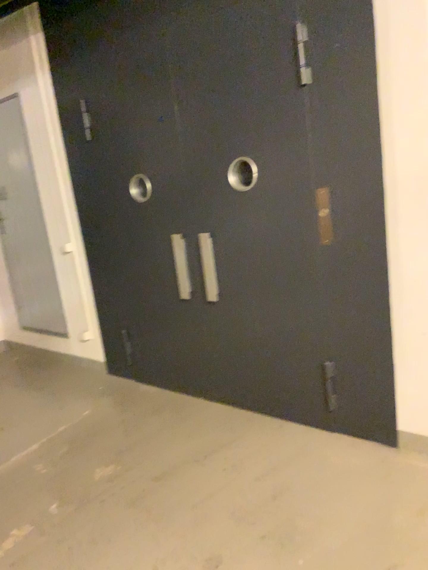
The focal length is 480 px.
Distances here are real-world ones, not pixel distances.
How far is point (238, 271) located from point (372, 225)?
921mm

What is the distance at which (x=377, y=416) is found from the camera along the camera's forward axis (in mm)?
2613

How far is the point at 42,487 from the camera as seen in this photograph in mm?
2609

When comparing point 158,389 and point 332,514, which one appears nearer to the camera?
point 332,514

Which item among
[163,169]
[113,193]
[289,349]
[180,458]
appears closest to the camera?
[180,458]

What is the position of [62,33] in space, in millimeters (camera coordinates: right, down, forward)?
(-1123, -1832, 3557)

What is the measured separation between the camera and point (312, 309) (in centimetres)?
274

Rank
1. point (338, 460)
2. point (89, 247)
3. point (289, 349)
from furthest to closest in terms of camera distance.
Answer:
point (89, 247), point (289, 349), point (338, 460)

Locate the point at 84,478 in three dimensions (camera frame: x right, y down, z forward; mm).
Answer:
(-711, 1110, 2643)

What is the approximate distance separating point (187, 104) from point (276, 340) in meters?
1.56

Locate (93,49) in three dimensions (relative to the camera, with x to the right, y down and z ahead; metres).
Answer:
(-0.84, -1.62, 3.37)

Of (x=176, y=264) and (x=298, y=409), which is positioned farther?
(x=176, y=264)

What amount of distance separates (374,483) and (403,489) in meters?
0.13

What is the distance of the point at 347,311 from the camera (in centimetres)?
260

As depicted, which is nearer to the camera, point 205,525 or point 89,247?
point 205,525

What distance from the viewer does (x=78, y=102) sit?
3.62m

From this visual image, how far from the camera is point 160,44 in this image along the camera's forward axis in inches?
117

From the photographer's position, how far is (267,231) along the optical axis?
2797 mm

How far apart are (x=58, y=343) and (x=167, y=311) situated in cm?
172

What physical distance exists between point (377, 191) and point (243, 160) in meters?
0.82

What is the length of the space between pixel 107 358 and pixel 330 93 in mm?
2875

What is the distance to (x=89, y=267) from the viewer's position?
4070mm

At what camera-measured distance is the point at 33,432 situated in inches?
128
